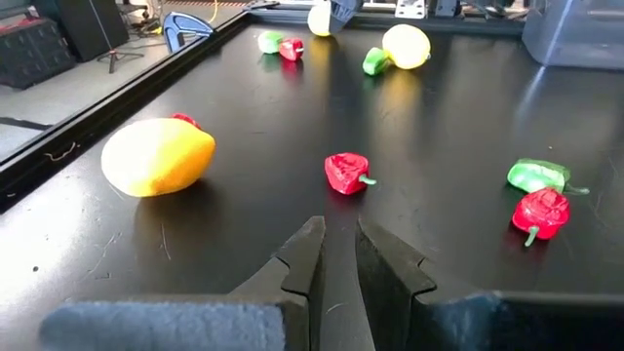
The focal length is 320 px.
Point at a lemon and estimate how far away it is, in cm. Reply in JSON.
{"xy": [157, 157], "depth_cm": 22.3}
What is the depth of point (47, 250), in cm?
21.7
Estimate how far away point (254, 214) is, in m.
0.235
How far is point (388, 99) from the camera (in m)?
0.360
